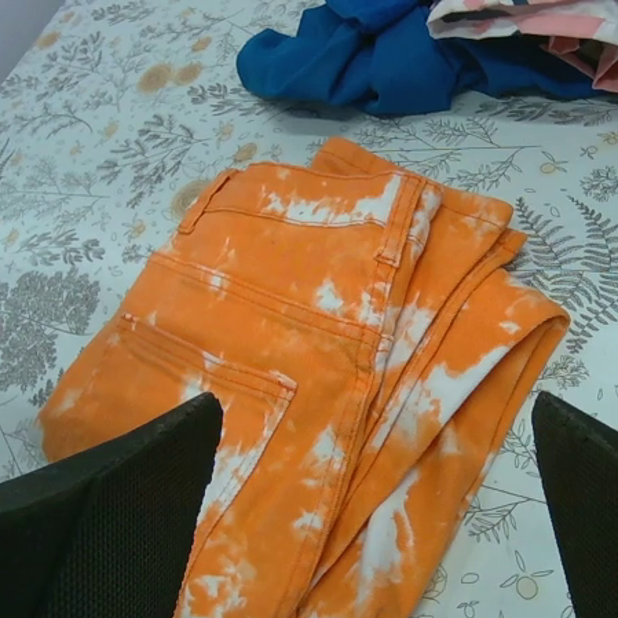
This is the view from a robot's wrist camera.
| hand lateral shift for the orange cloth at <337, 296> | left by 0.021 m |
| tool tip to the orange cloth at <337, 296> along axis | 0.120 m |
